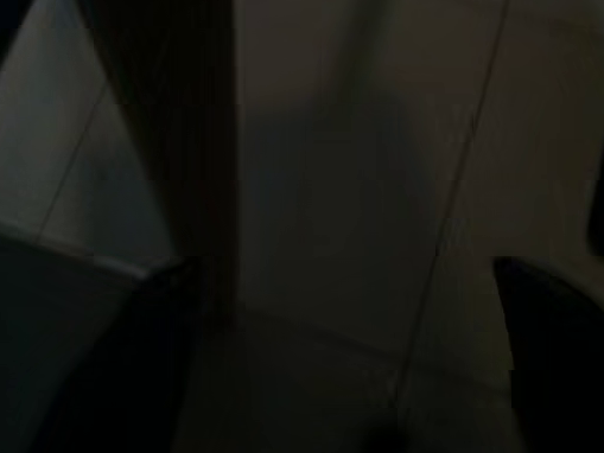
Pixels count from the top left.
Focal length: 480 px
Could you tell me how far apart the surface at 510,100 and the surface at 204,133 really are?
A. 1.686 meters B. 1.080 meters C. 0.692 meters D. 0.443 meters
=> C. 0.692 meters
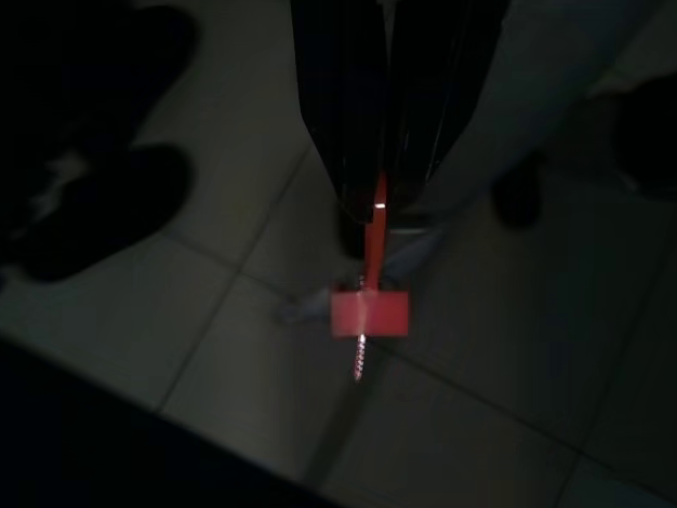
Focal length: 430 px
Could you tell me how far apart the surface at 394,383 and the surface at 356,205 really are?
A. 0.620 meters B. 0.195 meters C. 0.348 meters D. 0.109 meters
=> A. 0.620 meters
